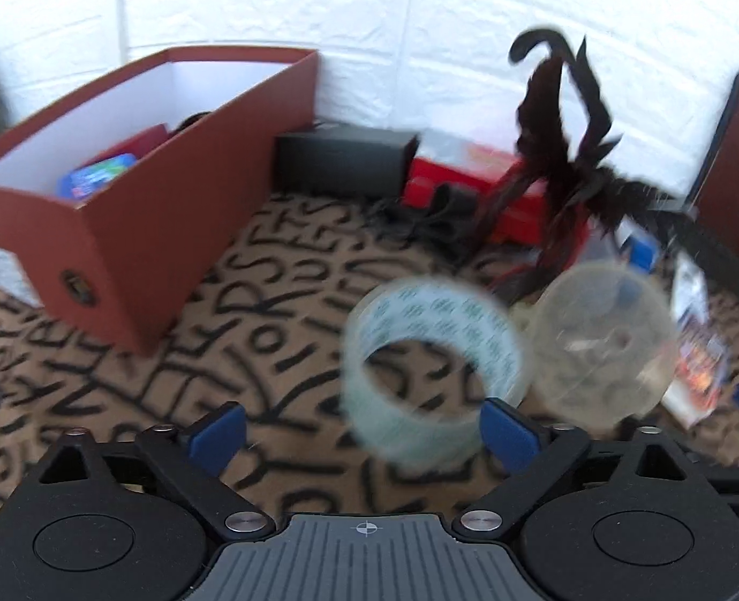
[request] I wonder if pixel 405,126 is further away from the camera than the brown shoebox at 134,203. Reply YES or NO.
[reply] YES
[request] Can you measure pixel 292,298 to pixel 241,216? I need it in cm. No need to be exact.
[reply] about 8 cm
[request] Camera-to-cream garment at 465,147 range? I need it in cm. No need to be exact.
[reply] no cream garment visible
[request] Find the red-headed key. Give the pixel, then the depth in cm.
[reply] not visible
